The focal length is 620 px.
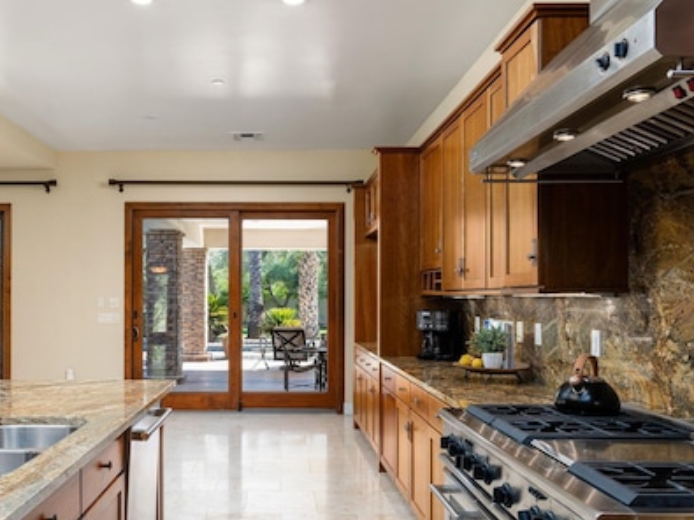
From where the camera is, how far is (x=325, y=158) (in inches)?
277

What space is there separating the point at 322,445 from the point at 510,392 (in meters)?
2.88

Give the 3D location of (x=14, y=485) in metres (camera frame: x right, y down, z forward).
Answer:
(-0.77, 0.52, 1.33)

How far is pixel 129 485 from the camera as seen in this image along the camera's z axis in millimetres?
2290

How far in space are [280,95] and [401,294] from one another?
1869mm

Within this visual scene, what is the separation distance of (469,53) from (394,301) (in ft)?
6.05

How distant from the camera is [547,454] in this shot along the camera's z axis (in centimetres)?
180

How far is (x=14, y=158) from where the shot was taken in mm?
6201

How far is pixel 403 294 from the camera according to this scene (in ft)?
16.1

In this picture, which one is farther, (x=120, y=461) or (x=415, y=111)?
(x=415, y=111)

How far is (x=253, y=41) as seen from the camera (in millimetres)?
3941

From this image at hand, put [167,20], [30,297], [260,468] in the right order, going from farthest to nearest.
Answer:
[30,297]
[260,468]
[167,20]

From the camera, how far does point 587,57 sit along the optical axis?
5.82ft

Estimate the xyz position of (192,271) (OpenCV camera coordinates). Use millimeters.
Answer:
(-1791, 132, 6989)

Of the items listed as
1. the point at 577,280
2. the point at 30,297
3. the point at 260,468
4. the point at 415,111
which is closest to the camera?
the point at 577,280

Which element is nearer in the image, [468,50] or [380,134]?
[468,50]

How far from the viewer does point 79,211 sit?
22.1 feet

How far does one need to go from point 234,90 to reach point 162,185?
232 centimetres

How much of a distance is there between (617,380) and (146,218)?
5.45 meters

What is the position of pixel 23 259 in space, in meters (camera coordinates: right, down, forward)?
(-3.66, -0.01, 6.66)

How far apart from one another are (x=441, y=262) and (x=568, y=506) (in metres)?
2.92

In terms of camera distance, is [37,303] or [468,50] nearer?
[468,50]

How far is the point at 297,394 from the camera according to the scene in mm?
6918
